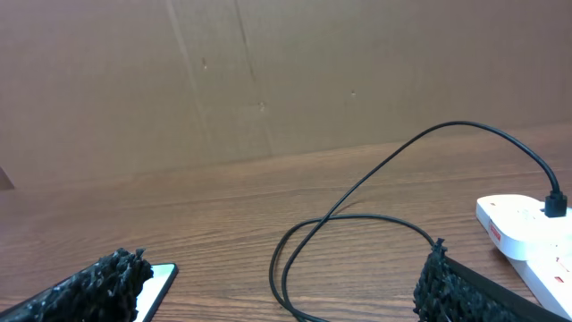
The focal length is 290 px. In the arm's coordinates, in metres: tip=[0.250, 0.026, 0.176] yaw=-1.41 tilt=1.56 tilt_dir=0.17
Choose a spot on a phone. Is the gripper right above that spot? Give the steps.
Phone: at (157, 284)
Going straight down, the gripper lands: below the picture
Gap right in the picture ≈ -0.199 m
Gap up in the picture ≈ 0.185 m
Picture right, in the arm's axes = (cos(yaw), sin(yaw)) = (cos(-1.41), sin(-1.41)) = (0.160, -0.987)
Picture up, in the arm's axes = (-sin(yaw), cos(yaw)) = (0.987, 0.160)
Move = gap right × picture right + gap up × picture up = -0.199 × (0.160, -0.987) + 0.185 × (0.987, 0.160) = (0.151, 0.226) m
Target = tip + move = (0.250, 0.026) + (0.151, 0.226) = (0.401, 0.252) m
Length of the move = √(0.151² + 0.226²) = 0.272 m
Lined up (within 0.02 m)? 0.272 ≥ 0.02, so no
